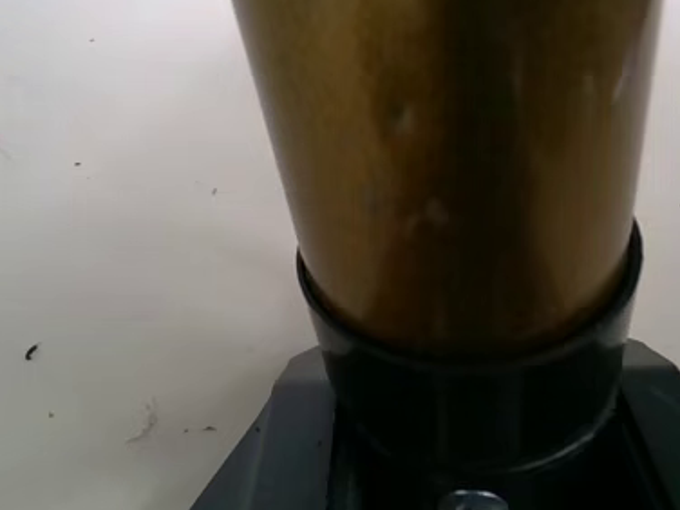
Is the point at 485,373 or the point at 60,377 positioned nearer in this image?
the point at 485,373

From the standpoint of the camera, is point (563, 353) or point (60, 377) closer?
point (563, 353)

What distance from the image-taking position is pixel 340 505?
0.06 metres

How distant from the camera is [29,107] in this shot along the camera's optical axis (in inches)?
5.96

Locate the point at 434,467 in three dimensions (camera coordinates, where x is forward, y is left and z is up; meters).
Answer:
(0.064, -0.009, -0.019)

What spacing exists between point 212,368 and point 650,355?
2.35 inches

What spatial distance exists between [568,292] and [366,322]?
16mm

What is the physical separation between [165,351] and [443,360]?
2.39 inches

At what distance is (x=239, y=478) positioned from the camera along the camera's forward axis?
6.6cm

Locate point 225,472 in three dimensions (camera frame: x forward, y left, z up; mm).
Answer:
(67, 11, -20)

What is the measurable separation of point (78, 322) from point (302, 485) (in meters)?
0.06

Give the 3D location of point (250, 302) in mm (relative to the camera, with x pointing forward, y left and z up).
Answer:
(112, 14, -7)

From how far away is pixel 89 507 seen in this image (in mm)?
91

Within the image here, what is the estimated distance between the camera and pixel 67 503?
0.09m

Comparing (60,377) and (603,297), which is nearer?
(603,297)

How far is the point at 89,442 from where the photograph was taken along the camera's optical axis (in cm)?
9.7

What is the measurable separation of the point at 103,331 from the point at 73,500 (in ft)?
0.09

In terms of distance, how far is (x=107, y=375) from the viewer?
0.10 meters

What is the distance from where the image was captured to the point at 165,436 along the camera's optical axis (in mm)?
97

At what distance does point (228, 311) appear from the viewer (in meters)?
0.11
